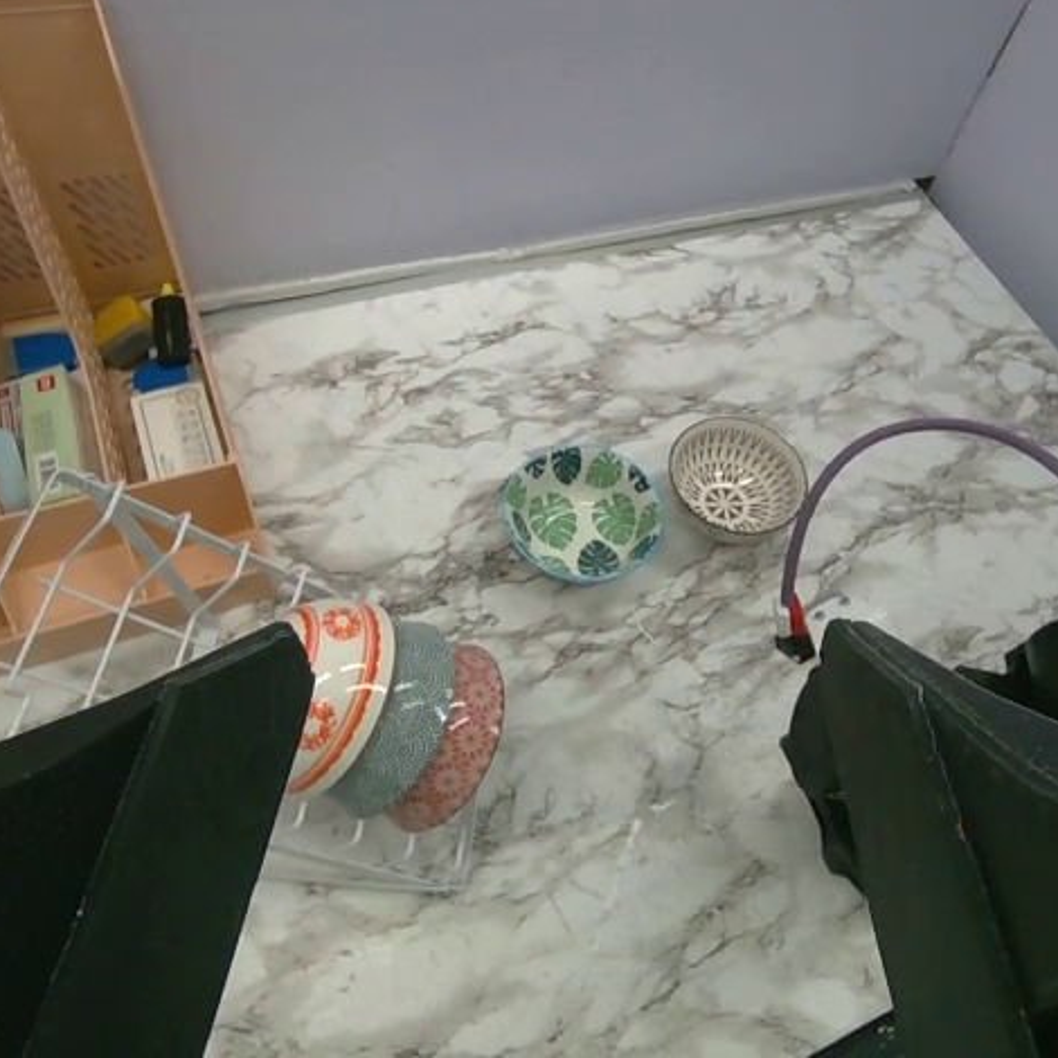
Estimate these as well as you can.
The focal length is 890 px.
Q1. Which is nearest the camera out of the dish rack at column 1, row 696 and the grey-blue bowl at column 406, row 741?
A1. grey-blue bowl

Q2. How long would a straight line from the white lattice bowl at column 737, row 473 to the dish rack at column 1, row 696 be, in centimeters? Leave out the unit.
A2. 56.7

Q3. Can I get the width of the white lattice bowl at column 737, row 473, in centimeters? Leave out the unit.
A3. 10.3

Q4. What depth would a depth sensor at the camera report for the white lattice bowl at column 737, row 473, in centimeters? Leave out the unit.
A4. 75.5

